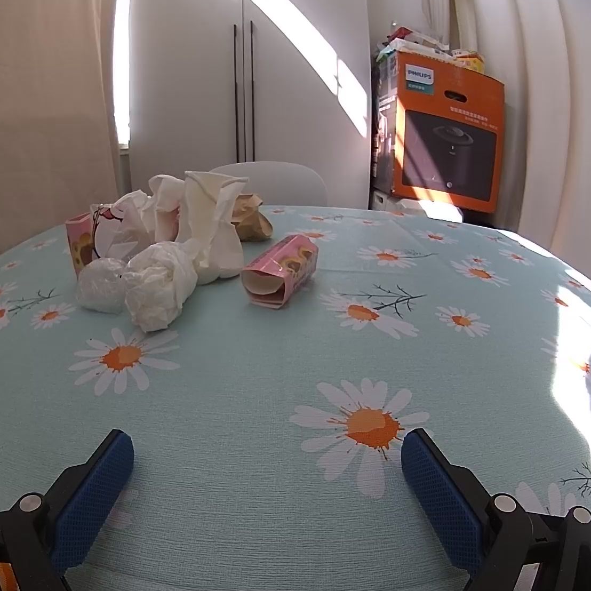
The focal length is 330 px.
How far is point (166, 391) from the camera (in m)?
0.148
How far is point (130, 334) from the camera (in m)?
0.192
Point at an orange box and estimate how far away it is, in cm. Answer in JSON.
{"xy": [448, 142], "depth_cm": 80.7}
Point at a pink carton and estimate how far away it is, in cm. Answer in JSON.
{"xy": [281, 276], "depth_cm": 20.1}
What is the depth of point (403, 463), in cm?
10.7
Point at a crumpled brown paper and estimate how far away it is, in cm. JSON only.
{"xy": [250, 217], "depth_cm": 31.8}
